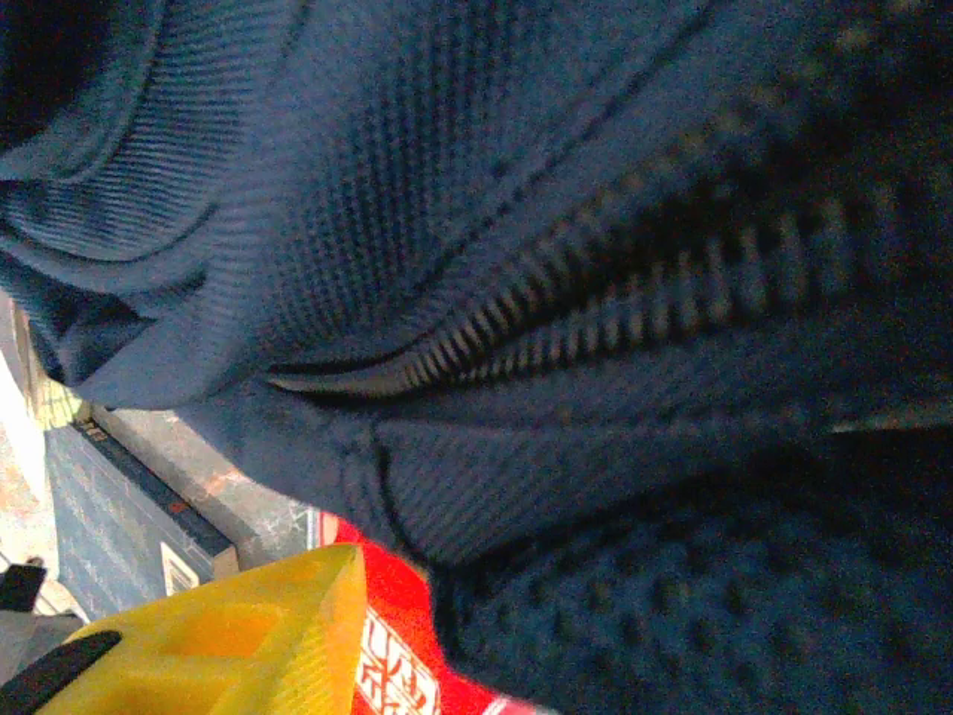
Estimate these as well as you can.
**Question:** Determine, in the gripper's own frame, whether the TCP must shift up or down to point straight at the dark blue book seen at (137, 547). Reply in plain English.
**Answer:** For pointing at the dark blue book seen at (137, 547), the required vertical shift in the end effector's frame is down.

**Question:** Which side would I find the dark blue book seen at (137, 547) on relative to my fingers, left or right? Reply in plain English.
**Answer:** Measured against the claw, the dark blue book seen at (137, 547) lies left.

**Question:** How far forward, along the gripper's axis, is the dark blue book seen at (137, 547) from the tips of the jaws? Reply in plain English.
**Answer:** Measured along the approach axis, the fingertips are short of the dark blue book seen at (137, 547) by 120mm.

